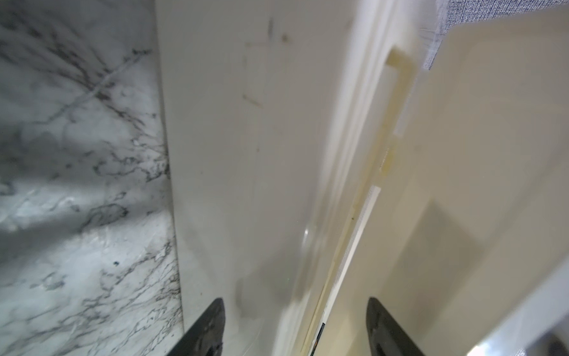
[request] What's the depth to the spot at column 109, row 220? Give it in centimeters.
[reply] 8.8
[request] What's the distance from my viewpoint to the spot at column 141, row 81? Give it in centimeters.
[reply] 7.9
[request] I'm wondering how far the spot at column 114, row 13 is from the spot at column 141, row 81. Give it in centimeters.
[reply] 1.8
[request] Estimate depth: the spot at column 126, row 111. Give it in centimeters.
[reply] 7.9
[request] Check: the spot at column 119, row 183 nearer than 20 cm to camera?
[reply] Yes
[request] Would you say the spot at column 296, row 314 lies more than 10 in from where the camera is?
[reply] No
